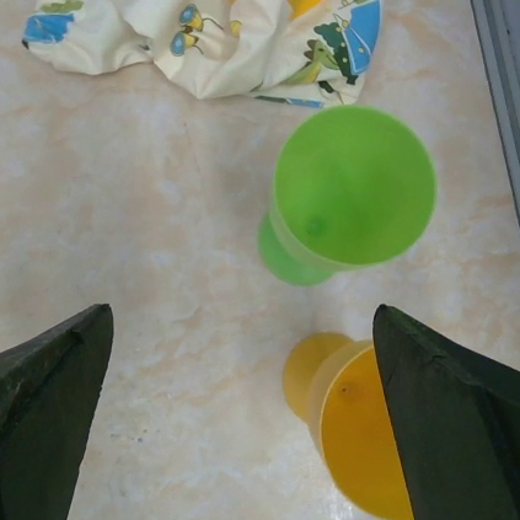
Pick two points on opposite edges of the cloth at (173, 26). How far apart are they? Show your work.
True size ≈ 28.6 cm
Endpoints: (26, 26), (379, 26)
Size in pixels = 379 - 26 = 353 px
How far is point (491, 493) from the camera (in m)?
0.078
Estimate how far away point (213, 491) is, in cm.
36.8
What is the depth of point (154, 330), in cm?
38.4
